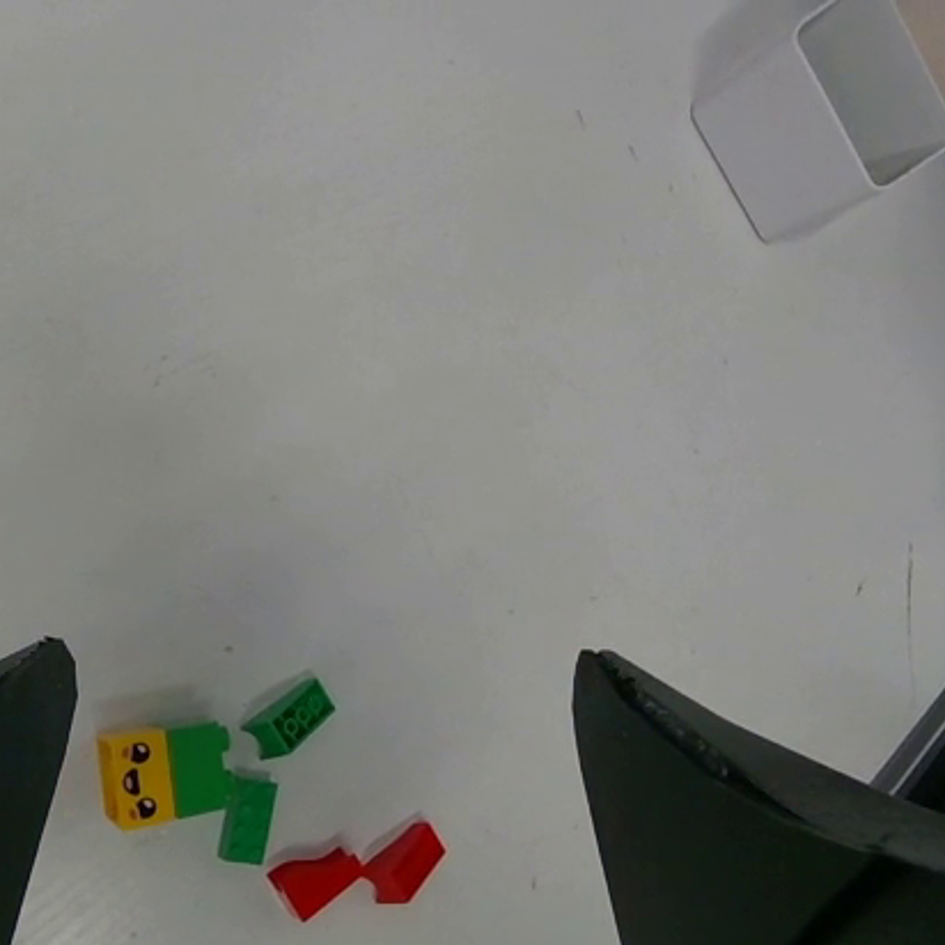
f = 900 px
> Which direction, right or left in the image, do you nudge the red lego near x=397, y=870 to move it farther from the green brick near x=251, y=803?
Right.
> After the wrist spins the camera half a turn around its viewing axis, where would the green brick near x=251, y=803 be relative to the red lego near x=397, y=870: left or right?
Right.
